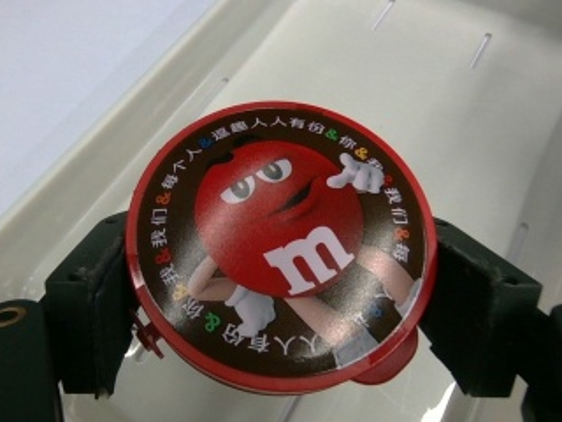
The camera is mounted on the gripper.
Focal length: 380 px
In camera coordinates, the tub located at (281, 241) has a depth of 6.8 centimeters.
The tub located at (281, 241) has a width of 5.6 centimeters.
